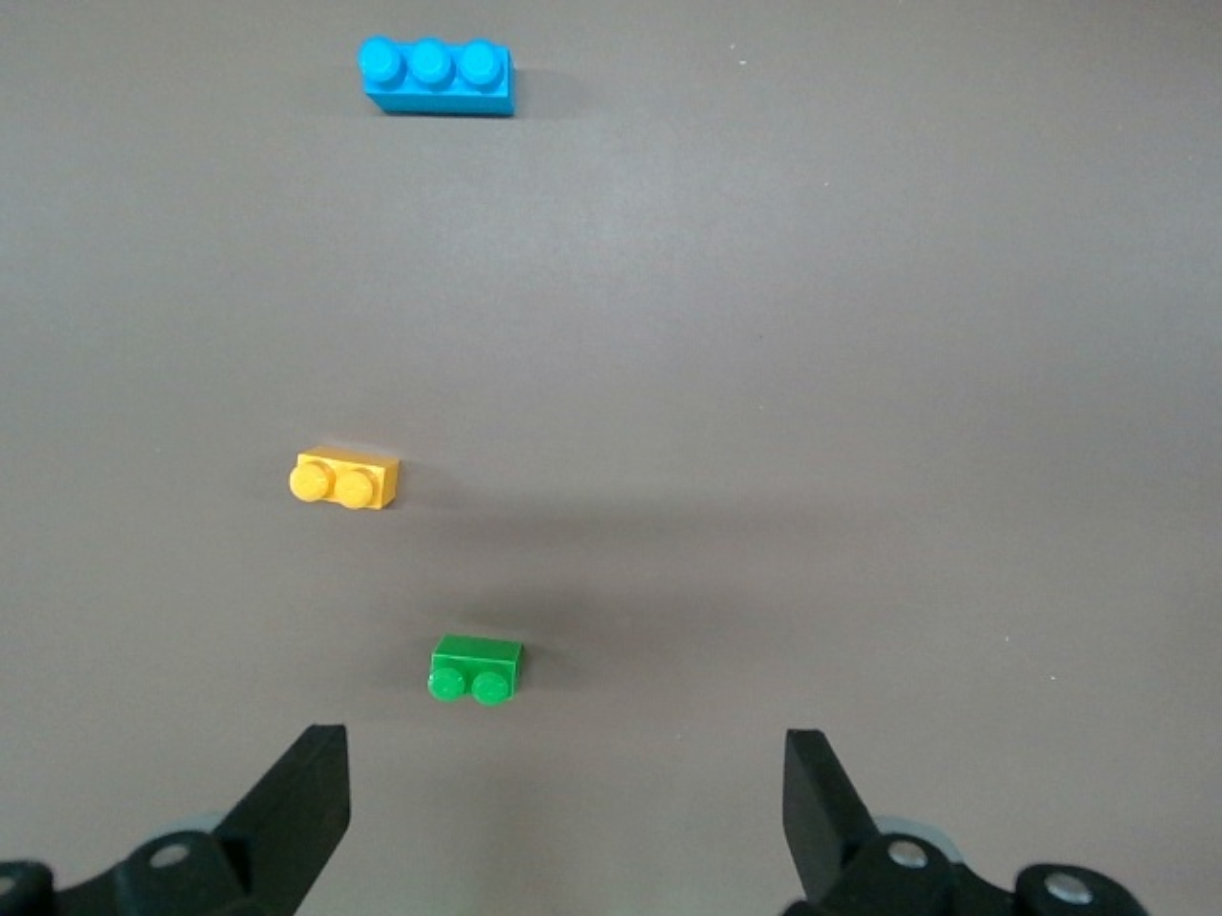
A grasp on the green two-stud brick requires a jaw opening of about 4.4 cm.
Comparing the real dimensions of the green two-stud brick and the block near 422,77, the bigger is the block.
In the depth comparison of the green two-stud brick and the block near 422,77, the closer one is the block.
